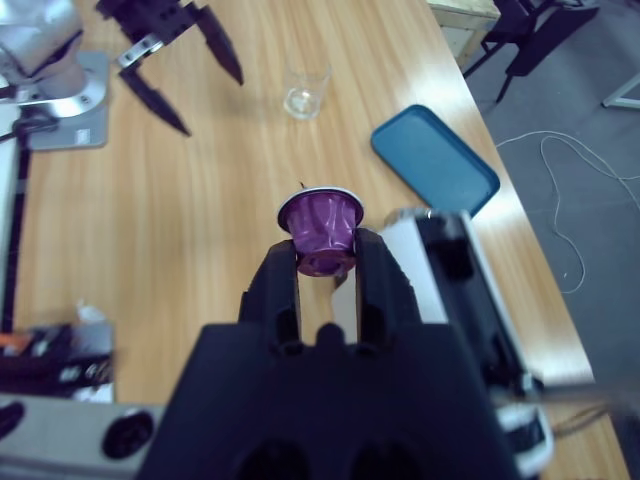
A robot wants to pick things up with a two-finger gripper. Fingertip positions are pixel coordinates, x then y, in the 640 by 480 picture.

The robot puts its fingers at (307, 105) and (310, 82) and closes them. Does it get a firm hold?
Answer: Yes

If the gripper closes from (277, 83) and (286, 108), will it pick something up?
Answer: No

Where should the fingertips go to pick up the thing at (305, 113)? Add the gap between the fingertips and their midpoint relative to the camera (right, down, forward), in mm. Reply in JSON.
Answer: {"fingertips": [[280, 76], [330, 89]], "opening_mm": 86, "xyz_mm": [-38, -286, 498]}

